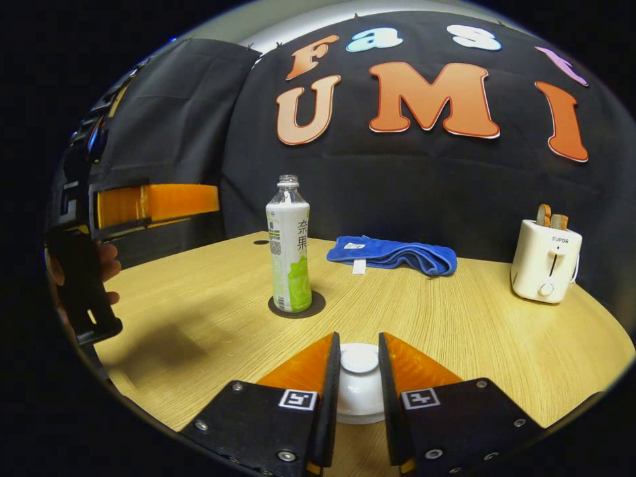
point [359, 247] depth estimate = 579 millimeters
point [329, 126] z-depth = 600 millimeters
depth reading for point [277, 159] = 754 millimeters
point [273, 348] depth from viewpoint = 223 millimeters
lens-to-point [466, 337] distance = 192 millimeters
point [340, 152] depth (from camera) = 604 millimeters
